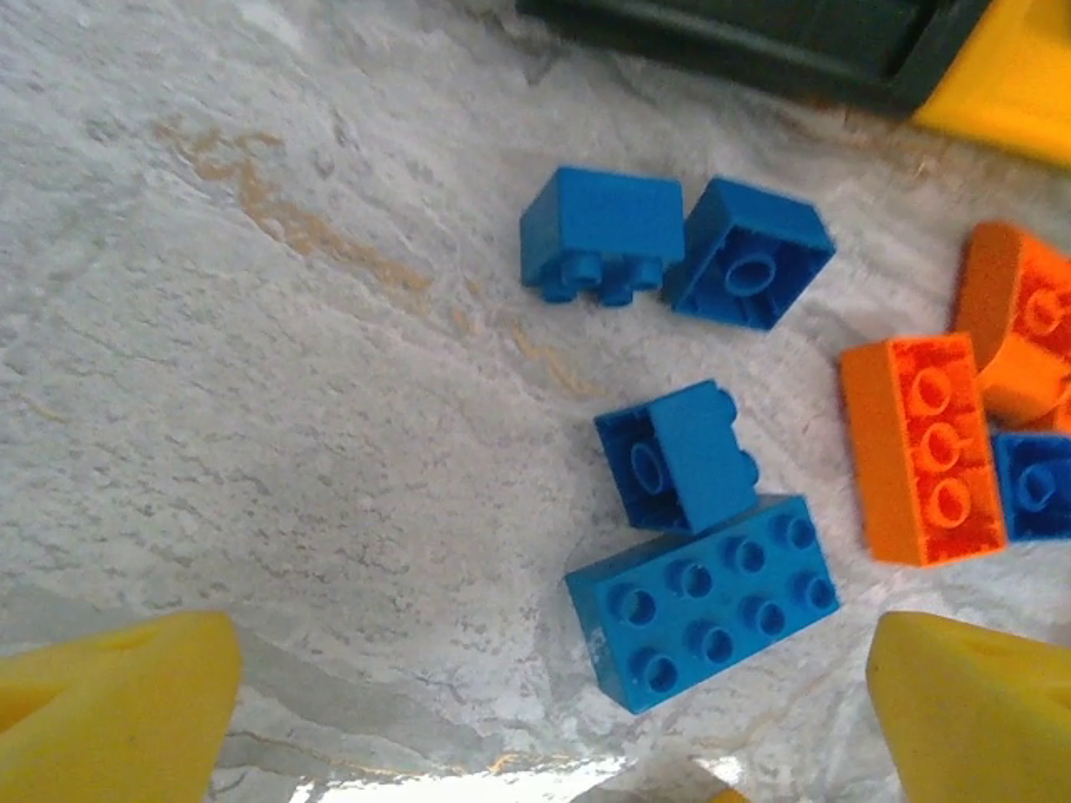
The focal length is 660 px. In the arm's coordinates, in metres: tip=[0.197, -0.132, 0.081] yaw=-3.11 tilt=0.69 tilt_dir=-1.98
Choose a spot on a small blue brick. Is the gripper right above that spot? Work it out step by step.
Small blue brick: pixel (686, 477)
Going straight down, the gripper lands at: (456, 592)
Gap right in the picture: about 0.045 m
Gap up in the picture: about 0.027 m
Picture right, in the arm's axes = (cos(yaw), sin(yaw)) = (cos(-3.11), sin(-3.11)) = (-1.000, -0.032)
Picture up, in the arm's axes = (-sin(yaw), cos(yaw)) = (0.032, -1.000)
Move = gap right * picture right + gap up * picture up = 0.045 * (-1.000, -0.032) + 0.027 * (0.032, -1.000) = (-0.044, -0.028) m
New position = tip + move = (0.197, -0.132) + (-0.044, -0.028) = (0.153, -0.160) m
Distance to move = sqrt((-0.044)^2 + (-0.028)^2) = 0.052 m
Lined up (within 0.02 m)? 0.052 >= 0.02, so no
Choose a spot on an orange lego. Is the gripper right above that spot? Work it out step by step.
Orange lego: pixel (916, 419)
Going straight down, the gripper lands at: (456, 592)
Gap right in the picture: about 0.130 m
Gap up in the picture: about 0.046 m
Picture right, in the arm's axes = (cos(yaw), sin(yaw)) = (cos(-3.11), sin(-3.11)) = (-1.000, -0.032)
Picture up, in the arm's axes = (-sin(yaw), cos(yaw)) = (0.032, -1.000)
Move = gap right * picture right + gap up * picture up = 0.130 * (-1.000, -0.032) + 0.046 * (0.032, -1.000) = (-0.129, -0.050) m
New position = tip + move = (0.197, -0.132) + (-0.129, -0.050) = (0.068, -0.182) m
Distance to move = sqrt((-0.129)^2 + (-0.050)^2) = 0.138 m
Lined up (within 0.02 m)? 0.138 >= 0.02, so no
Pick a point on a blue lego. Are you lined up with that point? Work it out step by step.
Blue lego: pixel (599, 233)
Going straight down, the gripper lands at: (456, 592)
Gap right in the picture: about 0.025 m
Gap up in the picture: about 0.081 m
Picture right, in the arm's axes = (cos(yaw), sin(yaw)) = (cos(-3.11), sin(-3.11)) = (-1.000, -0.032)
Picture up, in the arm's axes = (-sin(yaw), cos(yaw)) = (0.032, -1.000)
Move = gap right * picture right + gap up * picture up = 0.025 * (-1.000, -0.032) + 0.081 * (0.032, -1.000) = (-0.022, -0.082) m
New position = tip + move = (0.197, -0.132) + (-0.022, -0.082) = (0.175, -0.214) m
Distance to move = sqrt((-0.022)^2 + (-0.082)^2) = 0.085 m
Lined up (within 0.02 m)? 0.085 >= 0.02, so no
